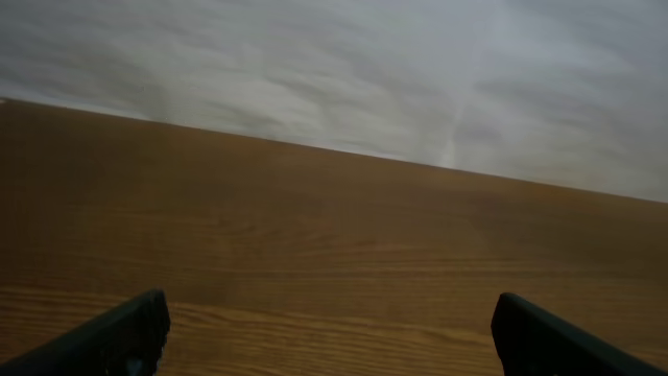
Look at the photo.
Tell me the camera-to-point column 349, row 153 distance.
65.4 centimetres.
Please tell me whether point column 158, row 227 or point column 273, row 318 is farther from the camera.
Point column 158, row 227.
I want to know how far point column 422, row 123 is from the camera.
62.7 centimetres.
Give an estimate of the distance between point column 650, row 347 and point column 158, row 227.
53.6 centimetres.
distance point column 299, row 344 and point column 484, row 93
53.2 centimetres.
